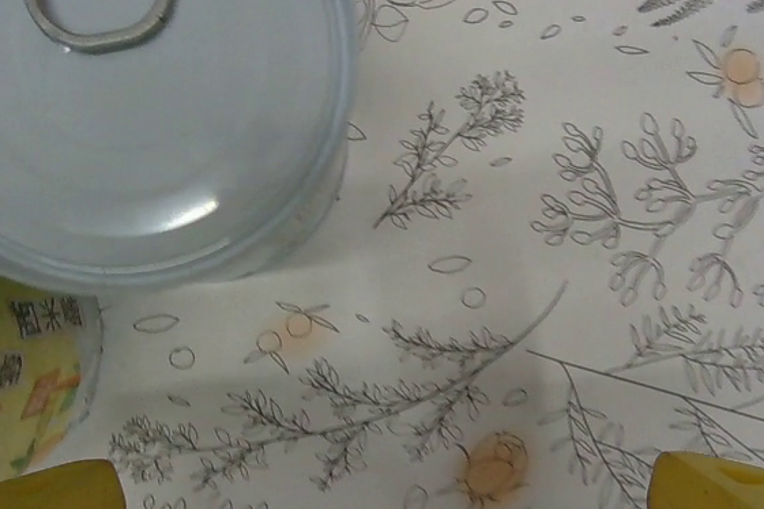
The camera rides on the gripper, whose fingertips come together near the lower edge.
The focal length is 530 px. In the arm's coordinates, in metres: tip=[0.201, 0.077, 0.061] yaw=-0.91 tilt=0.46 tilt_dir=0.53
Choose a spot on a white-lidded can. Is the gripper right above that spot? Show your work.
White-lidded can: at (134, 108)
Going straight down, the gripper lands at: (373, 418)
Error right in the image ≈ -0.037 m
Error up in the image ≈ 0.062 m
Image right, in the arm's axes = (cos(yaw), sin(yaw)) = (cos(-0.91), sin(-0.91)) = (0.614, -0.790)
Image up, in the arm's axes = (-sin(yaw), cos(yaw)) = (0.790, 0.614)
Move = error right · image right + error up · image up = -0.037 · (0.614, -0.790) + 0.062 · (0.790, 0.614) = (0.026, 0.067) m
New position = tip + move = (0.201, 0.077) + (0.026, 0.067) = (0.227, 0.144) m
Length of the move = √(0.026² + 0.067²) = 0.072 m
Lined up (within 0.02 m)? 0.072 ≥ 0.02, so no
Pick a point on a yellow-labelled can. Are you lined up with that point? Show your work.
Yellow-labelled can: at (3, 392)
Going straight down, the gripper lands at: (373, 418)
Error right in the image ≈ -0.071 m
Error up in the image ≈ 0.016 m
Image right, in the arm's axes = (cos(yaw), sin(yaw)) = (cos(-0.91), sin(-0.91)) = (0.614, -0.790)
Image up, in the arm's axes = (-sin(yaw), cos(yaw)) = (0.790, 0.614)
Move = error right · image right + error up · image up = -0.071 · (0.614, -0.790) + 0.016 · (0.790, 0.614) = (-0.031, 0.066) m
New position = tip + move = (0.201, 0.077) + (-0.031, 0.066) = (0.170, 0.143) m
Length of the move = √((-0.031)² + 0.066²) = 0.073 m
Lined up (within 0.02 m)? 0.073 ≥ 0.02, so no
